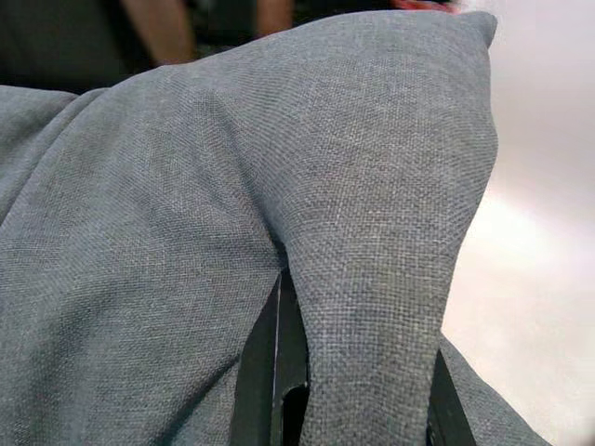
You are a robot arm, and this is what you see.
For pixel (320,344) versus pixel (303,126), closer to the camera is pixel (320,344).
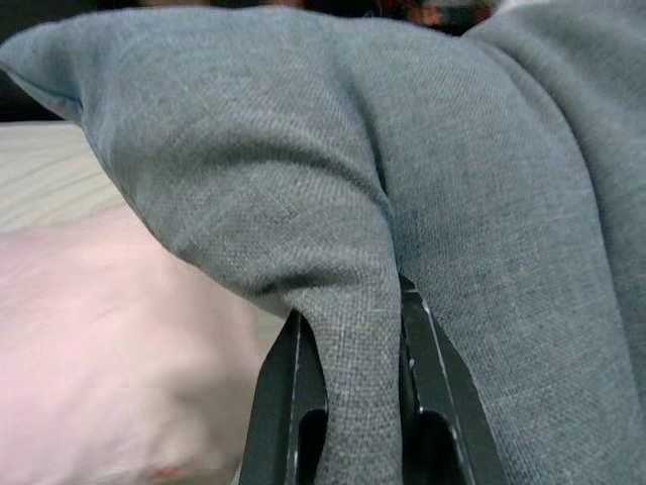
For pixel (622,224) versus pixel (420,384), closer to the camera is pixel (420,384).
